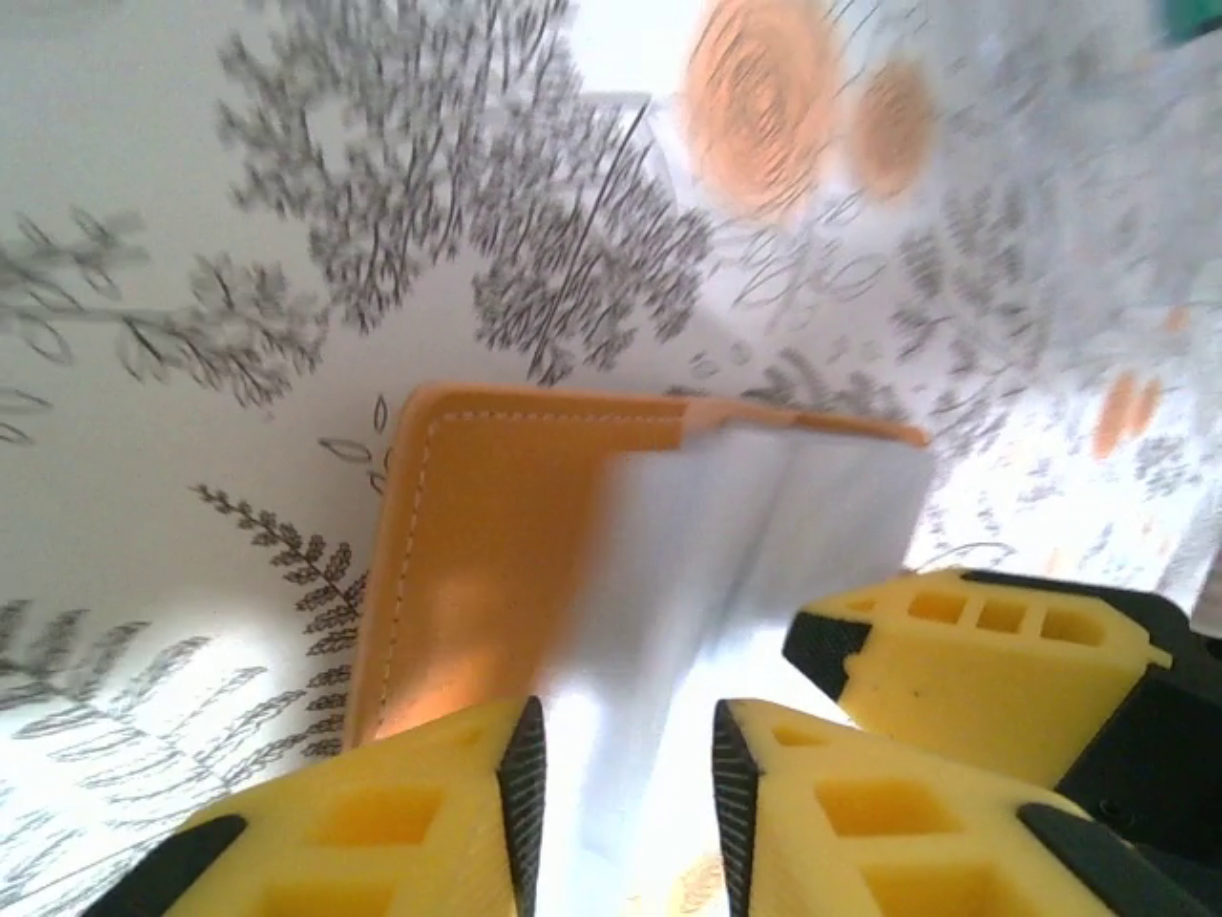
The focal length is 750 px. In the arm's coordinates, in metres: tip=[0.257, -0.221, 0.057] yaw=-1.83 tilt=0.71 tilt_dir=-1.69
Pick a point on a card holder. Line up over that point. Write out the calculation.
Card holder: pixel (478, 574)
Going straight down, the gripper lands at: (466, 601)
Error right in the picture ≈ 0.003 m
Error up in the picture ≈ 0.004 m
Picture right, in the arm's axes = (cos(yaw), sin(yaw)) = (cos(-1.83), sin(-1.83)) = (-0.256, -0.967)
Picture up, in the arm's axes = (-sin(yaw), cos(yaw)) = (0.967, -0.256)
Move = error right × picture right + error up × picture up = 0.003 × (-0.256, -0.967) + 0.004 × (0.967, -0.256) = (0.003, -0.004) m
Goal = tip + move = (0.257, -0.221) + (0.003, -0.004) = (0.260, -0.225) m
Distance to move = √(0.003² + (-0.004)²) = 0.005 m
Already lined up (within 0.02 m)? 0.005 < 0.02, so yes
